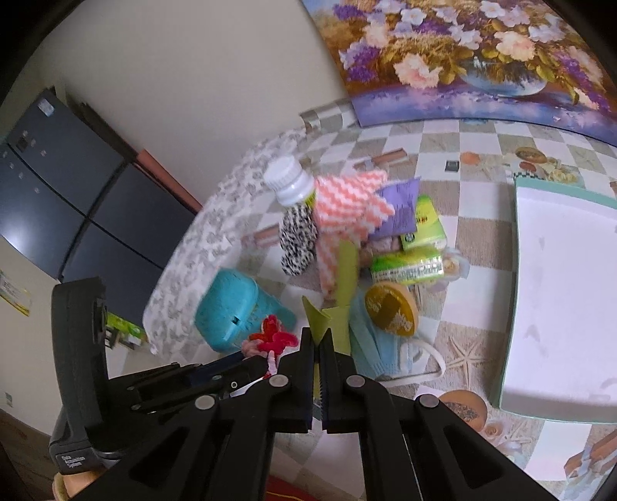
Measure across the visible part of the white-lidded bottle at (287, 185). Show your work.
Physical span ≈ 5.0 cm
Endpoints: (275, 195), (307, 171)
Span in pixels = sqrt((307 - 275)^2 + (195 - 171)^2) = 40 px
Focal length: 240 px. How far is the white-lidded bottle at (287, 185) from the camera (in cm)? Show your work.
Distance = focal length * physical span / span in pixels = 240 * 5.0 / 40 = 30.0 cm
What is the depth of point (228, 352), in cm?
21.4
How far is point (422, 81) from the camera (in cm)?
27.8
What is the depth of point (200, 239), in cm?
55.2
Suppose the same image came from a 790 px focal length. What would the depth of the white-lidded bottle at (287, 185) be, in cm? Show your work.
Distance = focal length * physical span / span in pixels = 790 * 5.0 / 40 = 98.8 cm
